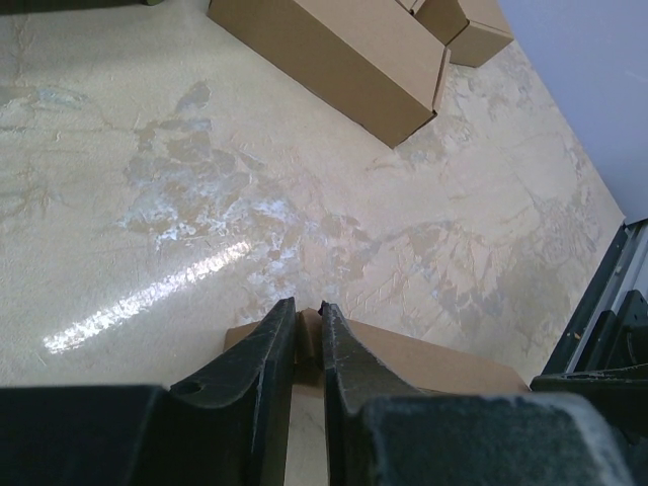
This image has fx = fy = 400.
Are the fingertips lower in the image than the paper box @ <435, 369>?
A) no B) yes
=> A) no
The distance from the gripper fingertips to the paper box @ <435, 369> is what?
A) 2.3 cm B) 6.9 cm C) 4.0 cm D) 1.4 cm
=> B) 6.9 cm
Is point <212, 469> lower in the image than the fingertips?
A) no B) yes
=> B) yes
